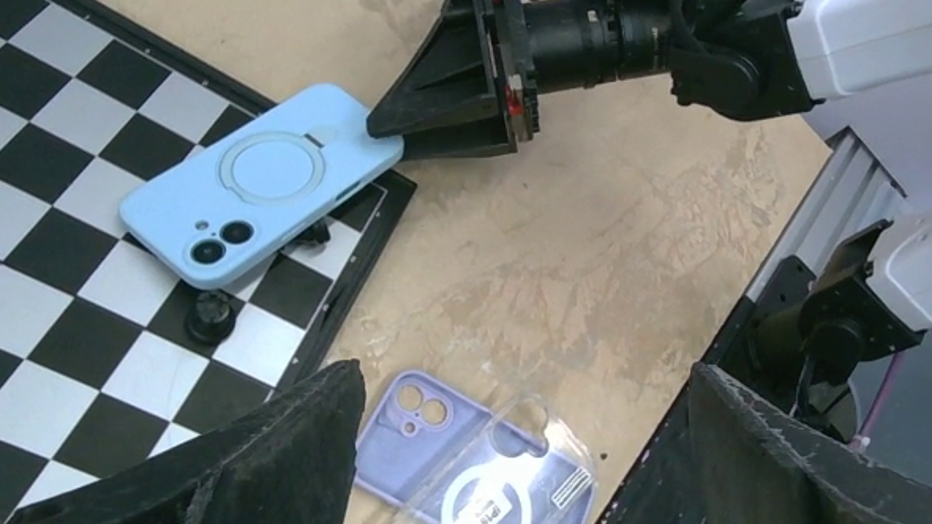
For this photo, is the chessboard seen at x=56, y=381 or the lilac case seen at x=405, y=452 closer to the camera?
The chessboard.
